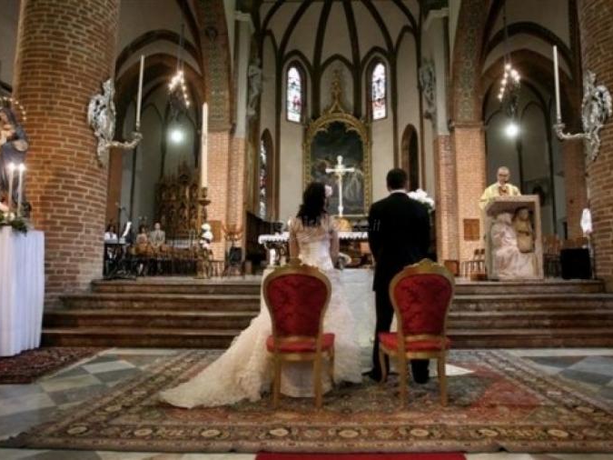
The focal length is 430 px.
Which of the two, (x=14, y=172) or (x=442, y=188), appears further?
(x=442, y=188)

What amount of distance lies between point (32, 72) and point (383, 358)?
5667 mm

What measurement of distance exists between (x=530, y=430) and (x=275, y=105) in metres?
15.9

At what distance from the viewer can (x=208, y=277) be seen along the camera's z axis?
734 cm

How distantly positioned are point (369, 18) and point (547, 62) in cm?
714

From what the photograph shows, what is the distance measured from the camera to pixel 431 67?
1258 centimetres

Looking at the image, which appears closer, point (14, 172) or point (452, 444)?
point (452, 444)

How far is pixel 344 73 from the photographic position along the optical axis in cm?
1806

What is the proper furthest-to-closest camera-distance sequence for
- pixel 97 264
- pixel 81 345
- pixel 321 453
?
pixel 97 264
pixel 81 345
pixel 321 453

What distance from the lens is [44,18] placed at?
5.79 meters

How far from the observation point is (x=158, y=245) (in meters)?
10.6

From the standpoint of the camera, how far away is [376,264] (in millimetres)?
3477

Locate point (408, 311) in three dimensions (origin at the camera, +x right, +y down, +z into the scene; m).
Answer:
(0.69, 0.55, 2.90)

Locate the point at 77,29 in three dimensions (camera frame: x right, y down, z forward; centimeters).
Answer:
(-307, -269, 589)

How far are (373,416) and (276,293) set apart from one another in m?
0.97

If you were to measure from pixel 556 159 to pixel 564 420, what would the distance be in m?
17.4

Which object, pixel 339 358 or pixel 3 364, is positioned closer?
pixel 339 358

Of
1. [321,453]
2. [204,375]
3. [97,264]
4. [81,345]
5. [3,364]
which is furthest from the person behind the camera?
[97,264]

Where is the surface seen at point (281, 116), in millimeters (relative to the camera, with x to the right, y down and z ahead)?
(-962, -4482, 17137)

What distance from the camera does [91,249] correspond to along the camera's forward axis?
598 centimetres

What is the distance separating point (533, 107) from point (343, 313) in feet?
60.4

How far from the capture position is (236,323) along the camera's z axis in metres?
5.20

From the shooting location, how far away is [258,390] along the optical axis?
3.00 m
